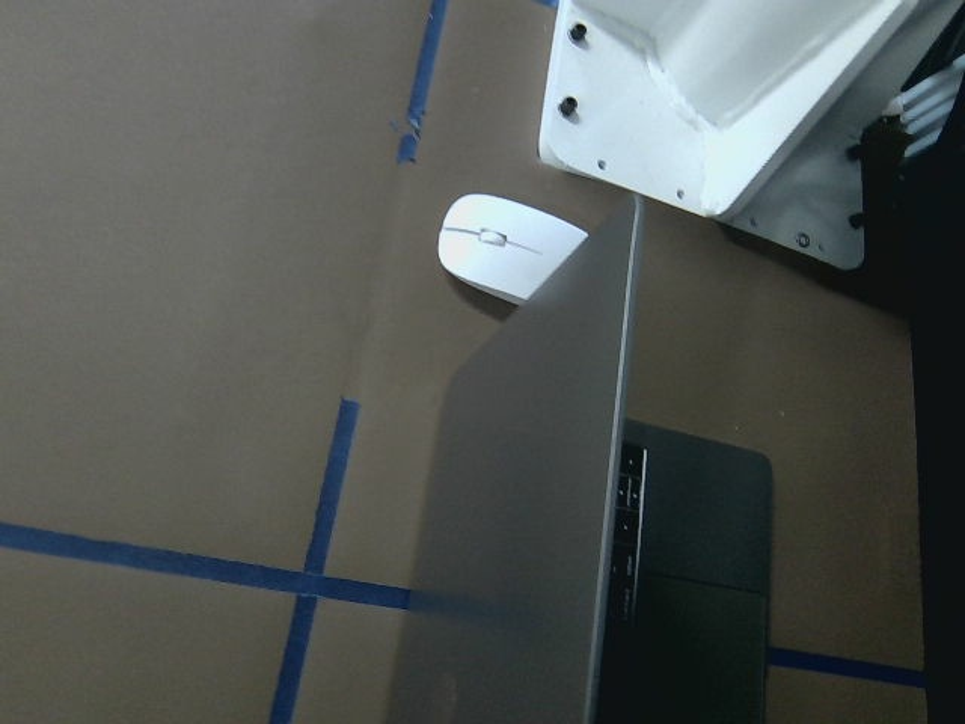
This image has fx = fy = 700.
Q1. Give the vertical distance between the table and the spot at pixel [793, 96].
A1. Its height is 7.7 cm.

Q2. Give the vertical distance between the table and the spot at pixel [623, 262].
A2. It's 19.5 cm up.

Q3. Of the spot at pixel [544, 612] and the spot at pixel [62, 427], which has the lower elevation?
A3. It's the spot at pixel [62, 427].

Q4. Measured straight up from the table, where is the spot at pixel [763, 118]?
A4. Its height is 5.3 cm.

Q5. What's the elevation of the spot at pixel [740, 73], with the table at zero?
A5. It's 5.1 cm up.

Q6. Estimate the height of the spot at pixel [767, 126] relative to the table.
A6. It's 5.5 cm up.

